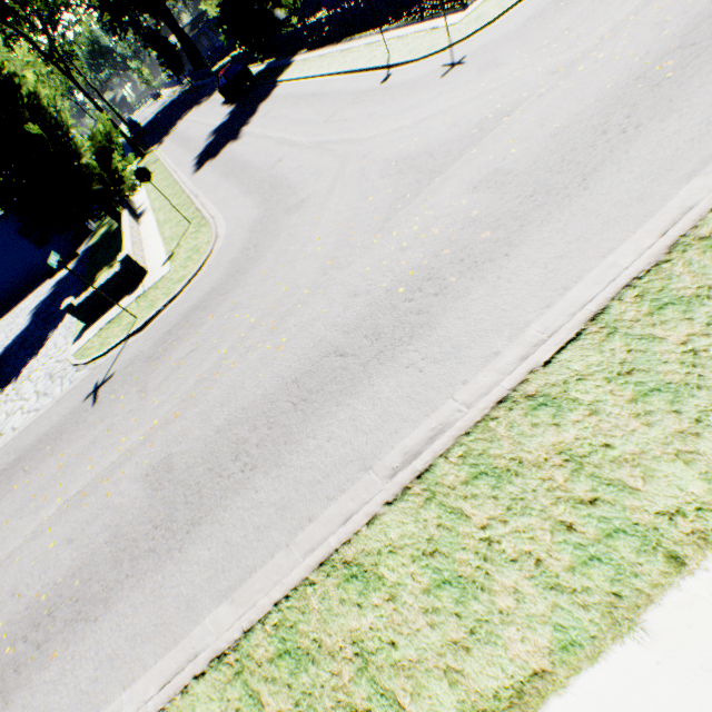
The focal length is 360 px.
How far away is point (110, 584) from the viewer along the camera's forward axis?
536 cm

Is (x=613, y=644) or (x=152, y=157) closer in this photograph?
(x=613, y=644)

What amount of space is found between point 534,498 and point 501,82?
960cm

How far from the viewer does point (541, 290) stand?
474cm

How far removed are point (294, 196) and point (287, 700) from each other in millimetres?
10851

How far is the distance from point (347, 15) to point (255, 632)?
2565 centimetres

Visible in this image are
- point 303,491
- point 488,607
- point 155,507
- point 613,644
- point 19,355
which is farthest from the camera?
point 19,355

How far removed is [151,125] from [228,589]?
65.9m

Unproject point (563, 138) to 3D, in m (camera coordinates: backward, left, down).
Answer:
(-6.29, -3.67, -3.84)

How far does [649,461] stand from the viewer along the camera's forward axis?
3102 mm

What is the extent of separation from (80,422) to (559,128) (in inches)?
481

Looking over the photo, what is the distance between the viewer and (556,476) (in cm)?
336

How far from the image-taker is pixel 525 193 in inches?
234

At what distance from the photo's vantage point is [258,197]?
12.0 metres

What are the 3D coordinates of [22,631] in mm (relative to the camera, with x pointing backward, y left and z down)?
(-5660, 5298, 4378)

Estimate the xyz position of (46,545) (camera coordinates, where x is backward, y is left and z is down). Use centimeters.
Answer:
(-662, 577, 353)

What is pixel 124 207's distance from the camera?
724 inches

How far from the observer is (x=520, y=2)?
35.7 ft

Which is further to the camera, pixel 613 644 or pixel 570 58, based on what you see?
pixel 570 58

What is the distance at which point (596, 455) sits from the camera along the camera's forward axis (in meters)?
3.30

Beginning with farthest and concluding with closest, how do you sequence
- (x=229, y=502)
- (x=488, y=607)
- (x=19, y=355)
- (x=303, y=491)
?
(x=19, y=355)
(x=229, y=502)
(x=303, y=491)
(x=488, y=607)

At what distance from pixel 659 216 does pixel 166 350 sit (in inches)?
384

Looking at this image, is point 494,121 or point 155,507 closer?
point 155,507
